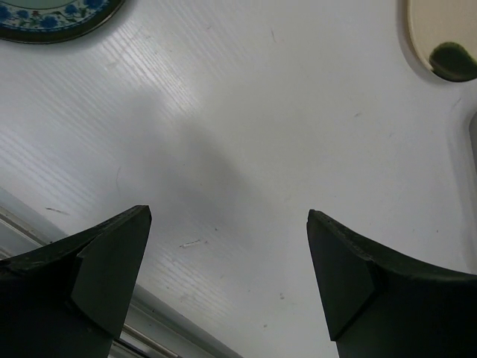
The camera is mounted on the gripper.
Input: In gripper-forward terms, how far away is the blue patterned plate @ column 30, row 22 from the tips, in millimeters? A rough figure will do.
Output: 123
Input: How far does the blue patterned plate sit to either side of the jaws, in millimeters? A rough figure will do.
Output: 135 to the left
